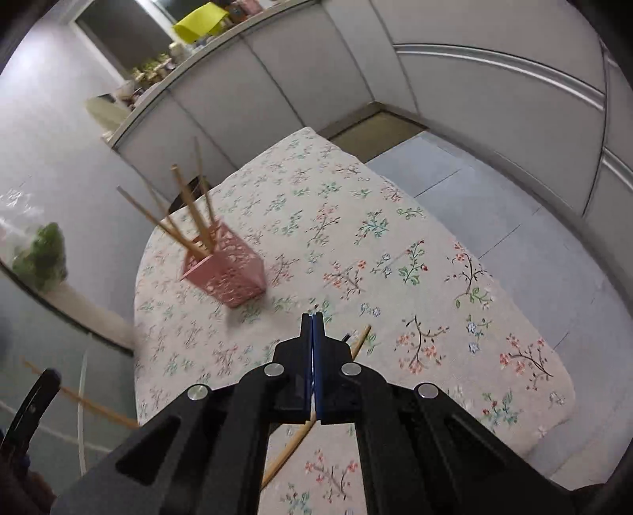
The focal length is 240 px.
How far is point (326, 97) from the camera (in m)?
0.992
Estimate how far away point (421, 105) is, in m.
0.726
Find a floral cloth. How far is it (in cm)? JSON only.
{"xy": [348, 247], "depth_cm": 30.2}
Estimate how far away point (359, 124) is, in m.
1.136
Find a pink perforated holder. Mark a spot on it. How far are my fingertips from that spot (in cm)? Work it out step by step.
Where the fingertips would meet: at (314, 328), depth ≈ 12.9 cm
Pink perforated holder: at (232, 276), depth ≈ 30.3 cm
Forward = object depth − fingertip depth = 30.3 − 12.9 = 17.4 cm
Right of the fingertips ≈ -10.5 cm
Down from the fingertips ≈ -1.8 cm
Total distance = √(forward² + right² + down²) = √(17.4² + (-10.5)² + (-1.8)²) = 20.4 cm
